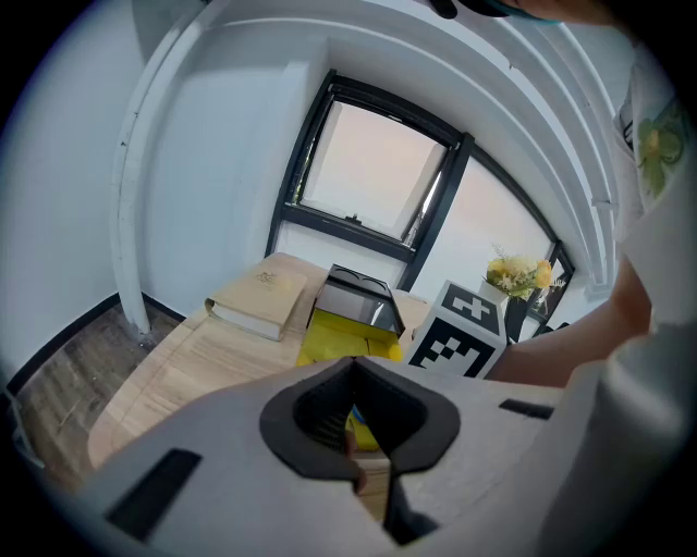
**What is the Euclidean distance between the book at pixel (255, 306) and the spot at pixel (486, 286), in m? Digits only.**
0.521

**Determine the distance from the spot at pixel (252, 338) to the spot at pixel (381, 195). Report lengths in m. Digits only.**
1.121

**distance camera the book at pixel (255, 306)
Report lengths in m. Digits only.**
0.281

